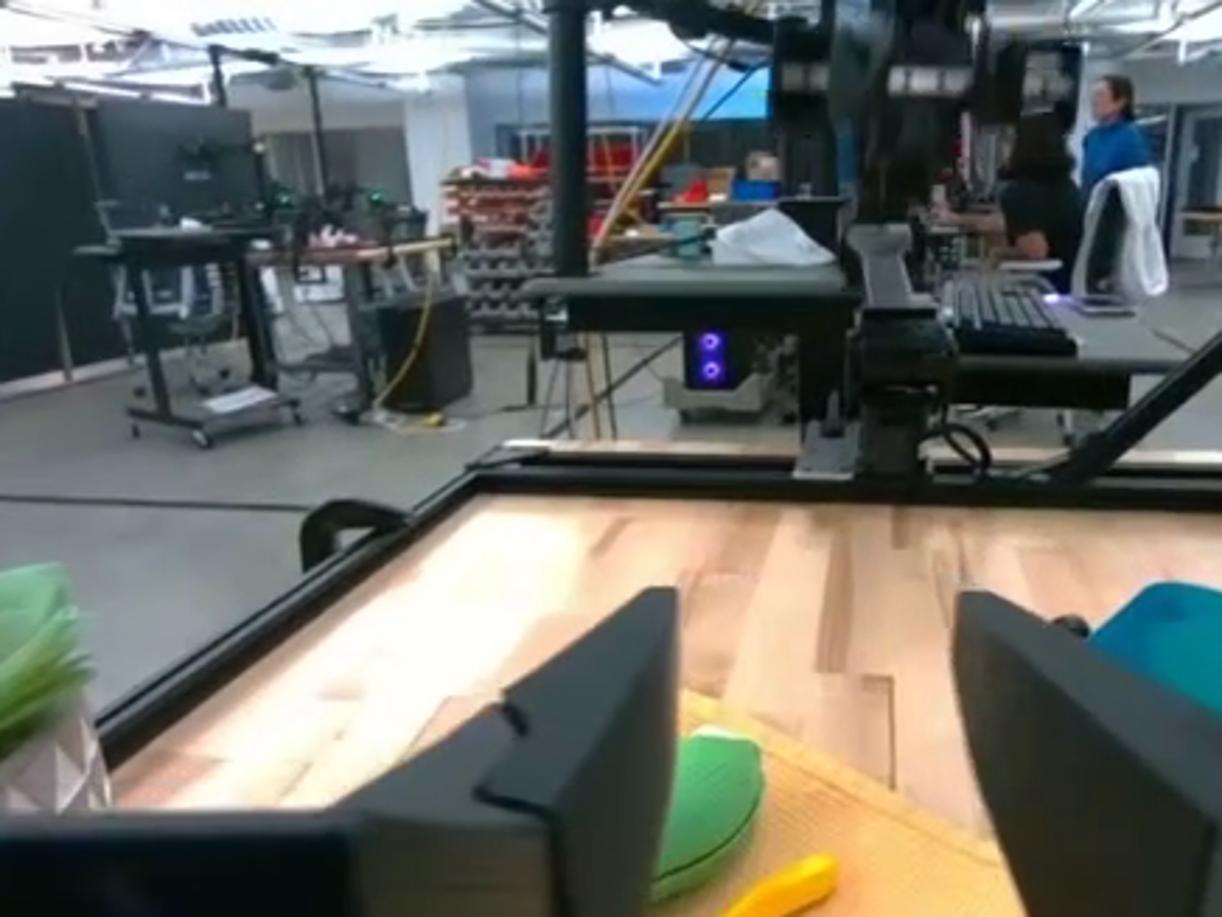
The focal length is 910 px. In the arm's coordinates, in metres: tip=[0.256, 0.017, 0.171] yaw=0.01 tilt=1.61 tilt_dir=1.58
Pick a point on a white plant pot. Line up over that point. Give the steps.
White plant pot: pixel (51, 780)
Spot straight below the gripper: below the picture
Error right in the picture ~ -0.183 m
Error up in the picture ~ 0.089 m
Picture right, in the arm's axes = (cos(yaw), sin(yaw)) = (cos(0.01), sin(0.01)) = (1.000, 0.010)
Picture up, in the arm's axes = (-sin(yaw), cos(yaw)) = (-0.010, 1.000)
Move = error right * picture right + error up * picture up = -0.183 * (1.000, 0.010) + 0.089 * (-0.010, 1.000) = (-0.184, 0.087) m
Target = tip + move = (0.256, 0.017) + (-0.184, 0.087) = (0.072, 0.104) m
Distance to move = sqrt((-0.184)**2 + 0.087**2) = 0.204 m
Lined up already (within 0.02 m)? 0.204 >= 0.02, so no
